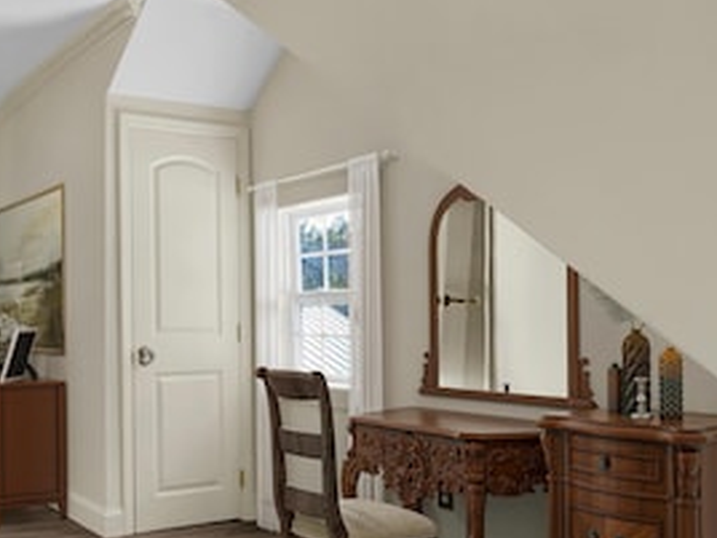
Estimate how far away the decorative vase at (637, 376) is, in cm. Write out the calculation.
Endpoints: (636, 325), (634, 417)
Real span: about 29.5 cm
Span in the image = sqrt((636 - 634)^2 + (417 - 325)^2) = 92 px
Focal length: about 910 px
Depth = focal length * real span / span in the image = 910 * 29.5 / 92 = 291.8 cm
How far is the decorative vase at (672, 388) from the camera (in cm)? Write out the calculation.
Endpoints: (671, 345), (671, 422)
Real span: about 22.8 cm
Span in the image = 422 - 345 = 77 px
Depth = focal length * real span / span in the image = 910 * 22.8 / 77 = 269.5 cm
